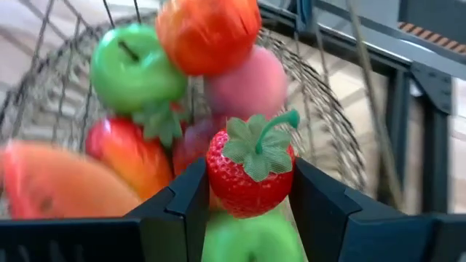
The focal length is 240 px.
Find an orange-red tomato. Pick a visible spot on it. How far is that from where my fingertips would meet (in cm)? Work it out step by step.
Where the fingertips would meet: pixel (255, 171), depth ≈ 10.9 cm
Orange-red tomato: pixel (207, 29), depth ≈ 15.0 cm
Ahead = object depth − fingertip depth = 15.0 − 10.9 = 4.1 cm
Right of the fingertips ≈ -2.6 cm
Down from the fingertips ≈ -8.3 cm
Straight-line distance = √(ahead² + right² + down²) = √(4.1² + (-2.6)² + (-8.3)²) = 9.6 cm
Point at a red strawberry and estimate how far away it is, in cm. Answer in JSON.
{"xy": [247, 175], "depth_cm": 9.0}
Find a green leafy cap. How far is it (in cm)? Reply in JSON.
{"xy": [259, 145], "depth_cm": 9.2}
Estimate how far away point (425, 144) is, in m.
0.291
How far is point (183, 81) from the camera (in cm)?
19.8
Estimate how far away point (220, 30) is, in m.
0.151
